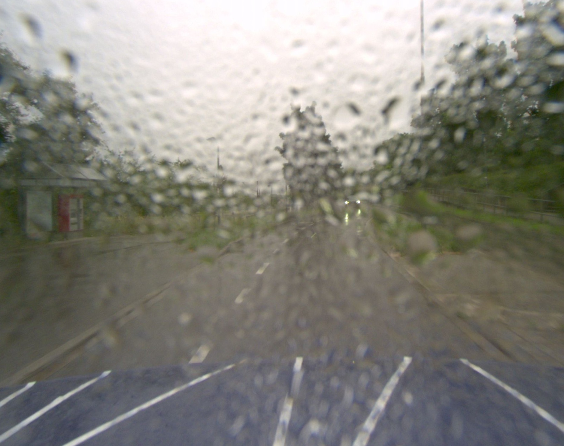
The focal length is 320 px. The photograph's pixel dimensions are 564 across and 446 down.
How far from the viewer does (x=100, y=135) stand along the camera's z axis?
1569 centimetres

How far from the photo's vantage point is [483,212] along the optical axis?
16635mm

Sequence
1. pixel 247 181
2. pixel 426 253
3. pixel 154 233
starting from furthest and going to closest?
1. pixel 247 181
2. pixel 154 233
3. pixel 426 253

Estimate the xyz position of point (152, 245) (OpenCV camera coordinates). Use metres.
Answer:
(-4.78, 0.79, 12.43)

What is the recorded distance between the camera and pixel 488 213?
16028 mm

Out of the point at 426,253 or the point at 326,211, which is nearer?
the point at 426,253

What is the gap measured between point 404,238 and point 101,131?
15775 millimetres

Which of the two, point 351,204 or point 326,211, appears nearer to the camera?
point 326,211

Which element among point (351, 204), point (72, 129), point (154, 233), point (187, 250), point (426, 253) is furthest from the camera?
point (351, 204)

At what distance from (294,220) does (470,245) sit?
35.8 feet

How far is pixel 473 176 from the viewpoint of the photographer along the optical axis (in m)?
26.1

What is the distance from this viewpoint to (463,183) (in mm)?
28254

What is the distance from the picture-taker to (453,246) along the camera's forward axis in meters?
7.88

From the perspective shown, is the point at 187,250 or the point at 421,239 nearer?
the point at 421,239

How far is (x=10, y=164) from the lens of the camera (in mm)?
12330

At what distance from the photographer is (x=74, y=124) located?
13.5 meters

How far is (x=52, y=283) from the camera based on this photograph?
6.69 meters

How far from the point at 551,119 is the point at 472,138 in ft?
32.2

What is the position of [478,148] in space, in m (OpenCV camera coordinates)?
(17.24, -6.53, 26.68)

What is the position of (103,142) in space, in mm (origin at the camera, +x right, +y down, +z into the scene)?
(-8293, -3787, 15288)

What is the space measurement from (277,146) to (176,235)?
17.0 meters

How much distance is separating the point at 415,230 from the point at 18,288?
9.08 meters

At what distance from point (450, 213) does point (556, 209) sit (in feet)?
19.3
